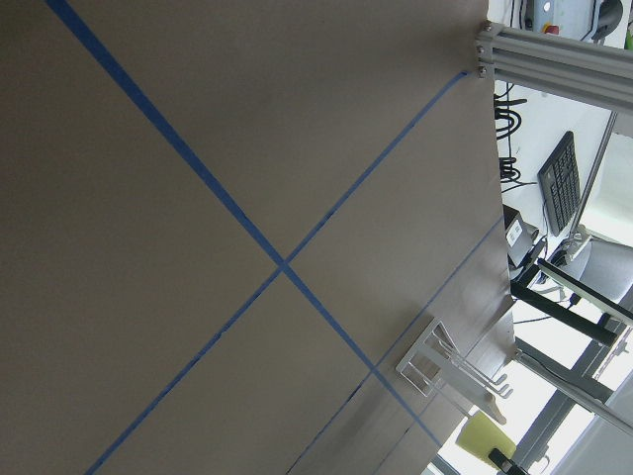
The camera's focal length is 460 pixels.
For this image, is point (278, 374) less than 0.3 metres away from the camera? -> nope
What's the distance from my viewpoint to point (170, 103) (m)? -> 0.358
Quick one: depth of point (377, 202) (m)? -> 0.605
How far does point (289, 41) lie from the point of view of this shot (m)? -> 0.403
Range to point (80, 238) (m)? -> 0.359
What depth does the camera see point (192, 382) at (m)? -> 0.523
